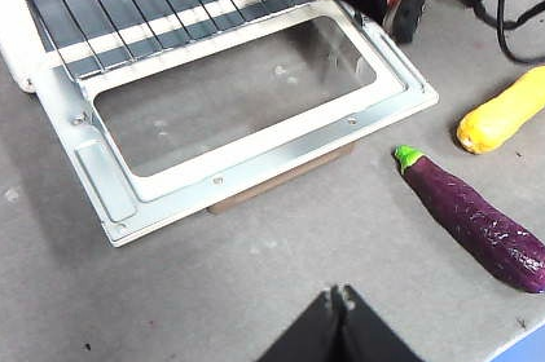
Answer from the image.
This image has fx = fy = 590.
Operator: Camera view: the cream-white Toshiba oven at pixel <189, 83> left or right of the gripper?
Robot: left
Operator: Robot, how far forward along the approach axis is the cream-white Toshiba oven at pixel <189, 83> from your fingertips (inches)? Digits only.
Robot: 16.5
